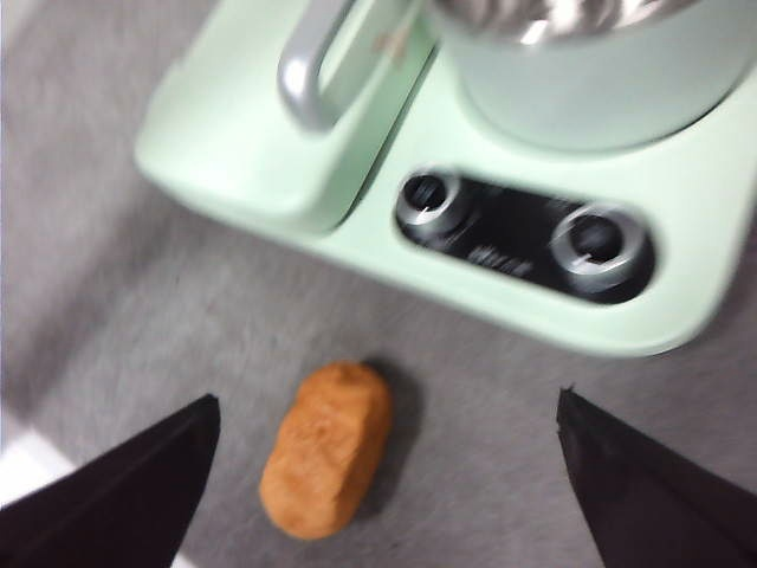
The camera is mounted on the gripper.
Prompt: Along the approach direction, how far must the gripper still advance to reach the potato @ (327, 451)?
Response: 11.8 centimeters

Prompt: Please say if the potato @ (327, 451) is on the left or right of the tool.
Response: left

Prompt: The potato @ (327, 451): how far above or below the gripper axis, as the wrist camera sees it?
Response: down 10.6 centimeters

